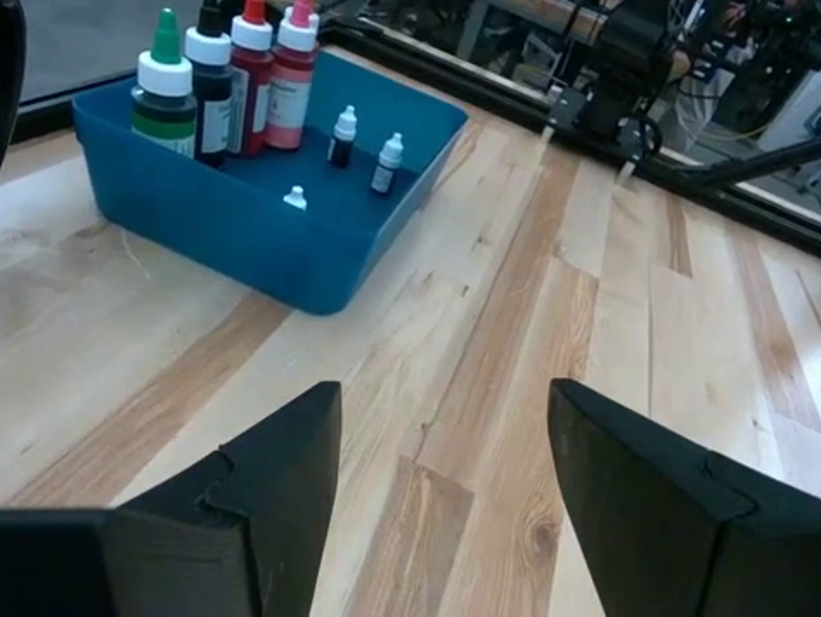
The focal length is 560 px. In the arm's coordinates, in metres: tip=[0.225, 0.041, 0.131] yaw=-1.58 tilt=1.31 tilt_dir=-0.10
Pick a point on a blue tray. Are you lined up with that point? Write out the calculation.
Blue tray: at (239, 236)
Spot straight below the gripper: below the picture
Error right in the picture ≈ -0.072 m
Error up in the picture ≈ 0.196 m
Picture right, in the arm's axes = (cos(yaw), sin(yaw)) = (cos(-1.58), sin(-1.58)) = (-0.009, -1.000)
Picture up, in the arm's axes = (-sin(yaw), cos(yaw)) = (1.000, -0.009)
Move = error right * picture right + error up * picture up = -0.072 * (-0.009, -1.000) + 0.196 * (1.000, -0.009) = (0.197, 0.070) m
Target = tip + move = (0.225, 0.041) + (0.197, 0.070) = (0.422, 0.111) m
Distance to move = sqrt(0.197^2 + 0.070^2) = 0.209 m
Lined up (within 0.02 m)? 0.209 >= 0.02, so no
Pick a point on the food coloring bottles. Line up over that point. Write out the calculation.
Food coloring bottles: at (343, 136)
Spot straight below the gripper: below the picture
Error right in the picture ≈ -0.031 m
Error up in the picture ≈ 0.384 m
Picture right, in the arm's axes = (cos(yaw), sin(yaw)) = (cos(-1.58), sin(-1.58)) = (-0.009, -1.000)
Picture up, in the arm's axes = (-sin(yaw), cos(yaw)) = (1.000, -0.009)
Move = error right * picture right + error up * picture up = -0.031 * (-0.009, -1.000) + 0.384 * (1.000, -0.009) = (0.384, 0.028) m
Target = tip + move = (0.225, 0.041) + (0.384, 0.028) = (0.609, 0.069) m
Distance to move = sqrt(0.384^2 + 0.028^2) = 0.385 m
Lined up before the move (within 0.02 m)? 0.385 >= 0.02, so no
